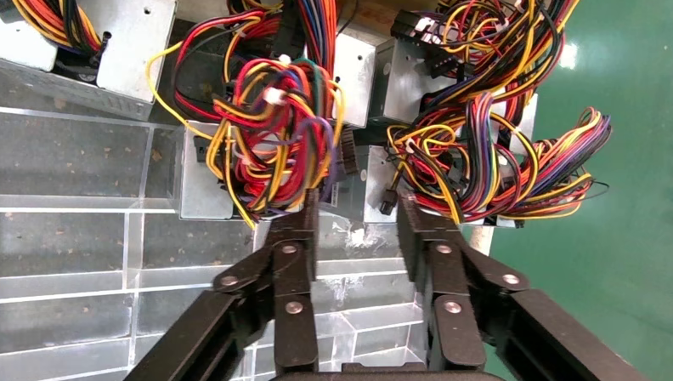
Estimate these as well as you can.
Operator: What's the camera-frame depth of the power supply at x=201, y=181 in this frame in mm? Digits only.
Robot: 285
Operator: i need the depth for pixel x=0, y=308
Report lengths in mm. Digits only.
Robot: 311
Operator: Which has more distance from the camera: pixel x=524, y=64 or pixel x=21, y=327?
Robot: pixel x=21, y=327
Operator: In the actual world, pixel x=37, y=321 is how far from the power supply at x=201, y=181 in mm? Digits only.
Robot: 210
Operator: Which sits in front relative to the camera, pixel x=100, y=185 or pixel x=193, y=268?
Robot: pixel x=100, y=185
